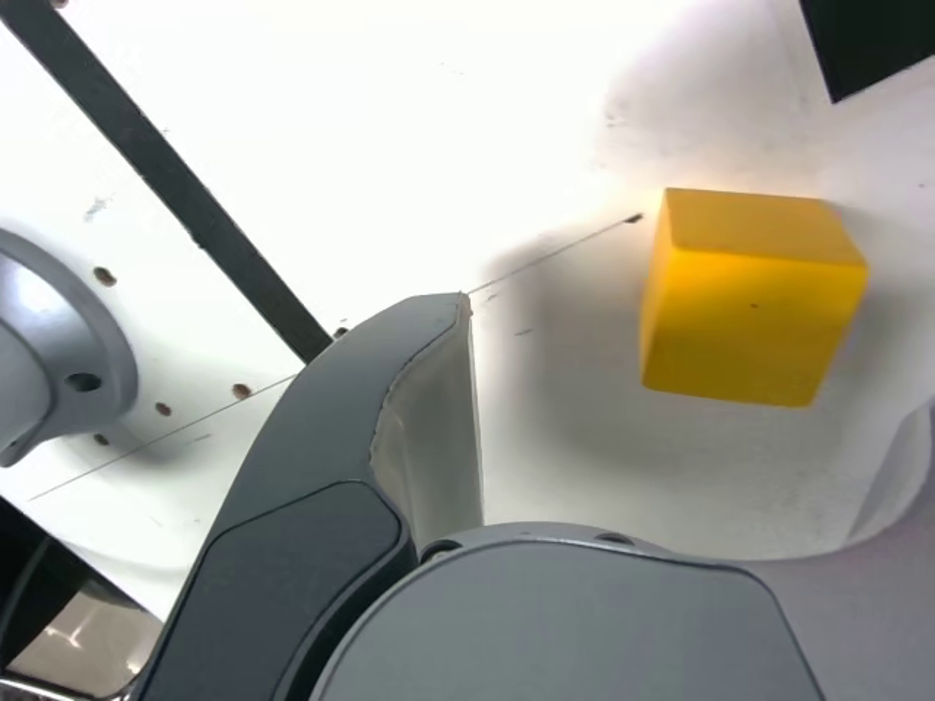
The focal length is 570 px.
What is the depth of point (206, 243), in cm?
20.5
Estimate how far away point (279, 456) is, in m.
0.081
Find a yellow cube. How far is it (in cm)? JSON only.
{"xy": [757, 276], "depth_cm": 11.9}
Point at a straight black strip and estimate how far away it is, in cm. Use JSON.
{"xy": [37, 25], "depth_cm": 17.4}
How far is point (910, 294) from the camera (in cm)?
15.5
